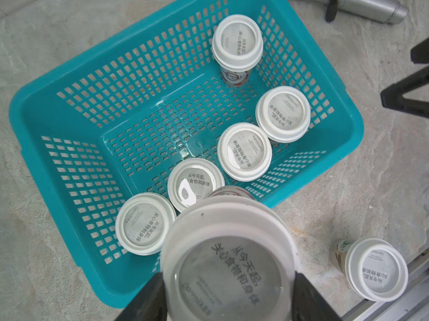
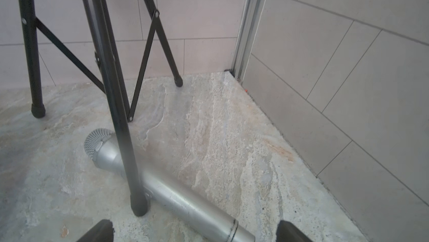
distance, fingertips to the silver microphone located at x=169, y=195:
10 cm
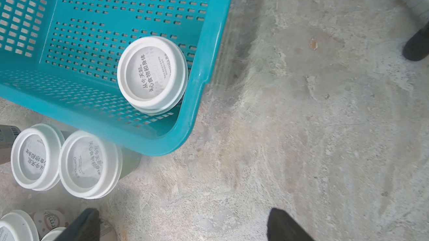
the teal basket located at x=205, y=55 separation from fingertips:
11 cm
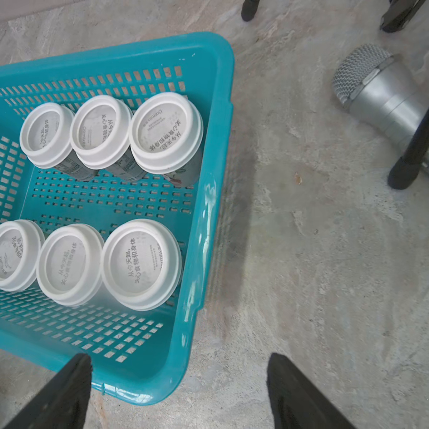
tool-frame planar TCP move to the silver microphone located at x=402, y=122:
19 cm to the right; 7 cm up
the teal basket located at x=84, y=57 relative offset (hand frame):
10 cm to the left; 12 cm up; 22 cm forward
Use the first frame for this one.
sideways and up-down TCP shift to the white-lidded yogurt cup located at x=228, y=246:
0 cm to the left; 2 cm up
